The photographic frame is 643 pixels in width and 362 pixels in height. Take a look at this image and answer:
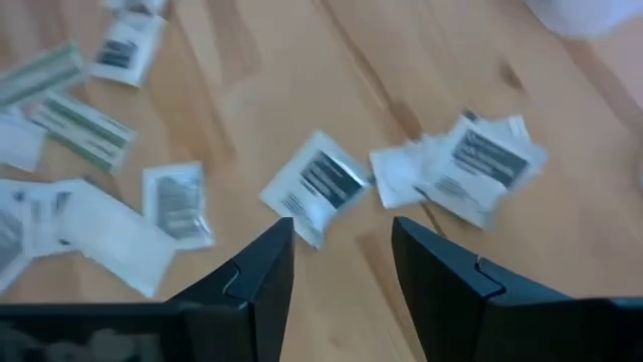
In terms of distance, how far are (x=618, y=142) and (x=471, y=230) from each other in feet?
0.31

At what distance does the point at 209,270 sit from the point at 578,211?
0.21 m

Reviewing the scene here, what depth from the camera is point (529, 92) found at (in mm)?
191

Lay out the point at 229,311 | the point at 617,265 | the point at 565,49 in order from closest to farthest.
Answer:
the point at 229,311, the point at 617,265, the point at 565,49

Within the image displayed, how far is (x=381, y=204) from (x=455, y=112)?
0.235 ft

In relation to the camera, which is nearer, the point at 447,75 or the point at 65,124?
the point at 447,75

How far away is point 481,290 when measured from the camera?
0.204 feet

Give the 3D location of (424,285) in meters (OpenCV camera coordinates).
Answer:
(0.027, 0.027, 0.083)

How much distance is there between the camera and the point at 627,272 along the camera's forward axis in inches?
6.53

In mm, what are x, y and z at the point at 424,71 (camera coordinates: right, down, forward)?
(65, -67, 204)

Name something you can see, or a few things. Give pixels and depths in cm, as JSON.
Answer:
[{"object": "square packet", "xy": [319, 185], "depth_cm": 19.9}]

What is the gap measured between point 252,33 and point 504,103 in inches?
6.75

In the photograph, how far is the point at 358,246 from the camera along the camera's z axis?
191mm

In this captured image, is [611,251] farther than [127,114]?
No

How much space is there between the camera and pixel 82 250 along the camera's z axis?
218 mm

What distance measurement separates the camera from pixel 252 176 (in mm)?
210

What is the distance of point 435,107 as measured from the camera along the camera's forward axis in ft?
0.65

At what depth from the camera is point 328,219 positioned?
0.19 meters
